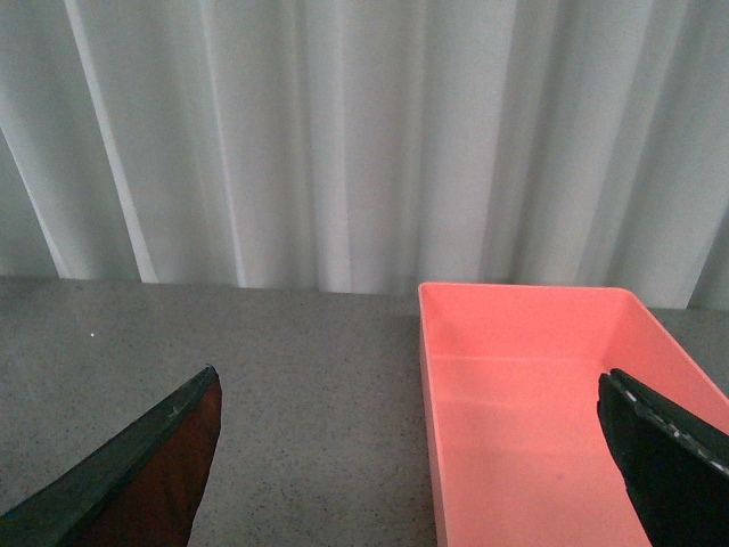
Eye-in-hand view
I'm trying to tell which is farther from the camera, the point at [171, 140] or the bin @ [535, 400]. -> the point at [171, 140]
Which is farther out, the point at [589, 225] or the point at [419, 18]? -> the point at [589, 225]
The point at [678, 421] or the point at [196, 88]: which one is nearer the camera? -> the point at [678, 421]
